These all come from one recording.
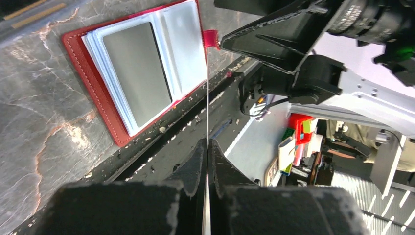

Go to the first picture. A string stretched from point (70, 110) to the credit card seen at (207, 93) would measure 19.4 cm.
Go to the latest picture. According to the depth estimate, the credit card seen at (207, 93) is 32.1 cm from the camera.
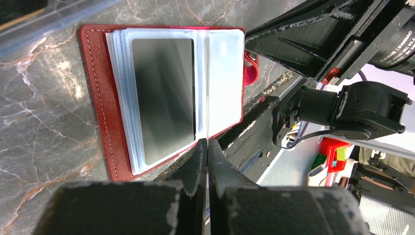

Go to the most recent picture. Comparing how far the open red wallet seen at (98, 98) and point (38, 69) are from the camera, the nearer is point (38, 69).
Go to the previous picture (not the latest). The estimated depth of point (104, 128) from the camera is 18.7 cm.
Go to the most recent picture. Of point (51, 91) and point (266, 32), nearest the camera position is point (51, 91).
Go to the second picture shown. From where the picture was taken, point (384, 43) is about 17.0 cm away.
